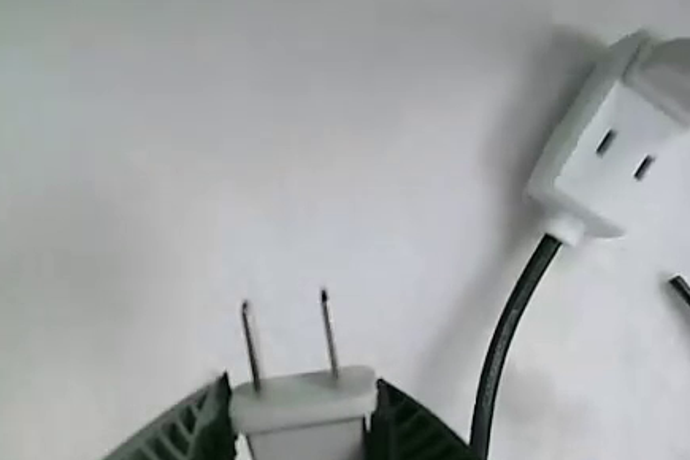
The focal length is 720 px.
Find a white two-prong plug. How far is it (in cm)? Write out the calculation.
Pixel: (306, 437)
Endpoints: (247, 436), (363, 448)
Size in pixels = √((363 − 247)² + (448 − 436)²) = 117 px
True size ≈ 2.0 cm
Distance = focal length × true size ÷ size in pixels = 720 × 2.0 ÷ 117 = 12.3 cm
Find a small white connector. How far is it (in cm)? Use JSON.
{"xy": [575, 189], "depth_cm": 20.8}
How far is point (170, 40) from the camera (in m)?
0.214
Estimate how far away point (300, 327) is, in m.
0.225
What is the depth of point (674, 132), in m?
0.209
